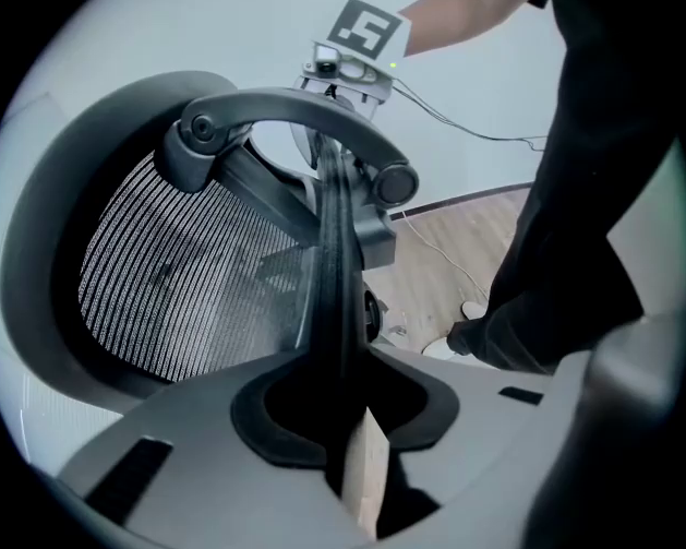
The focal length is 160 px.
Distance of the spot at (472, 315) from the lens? 83.1 centimeters
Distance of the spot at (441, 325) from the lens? 88.6 centimeters
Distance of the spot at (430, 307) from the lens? 95.8 centimeters
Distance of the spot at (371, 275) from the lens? 120.4 centimeters
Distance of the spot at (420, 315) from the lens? 95.4 centimeters
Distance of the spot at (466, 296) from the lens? 90.7 centimeters
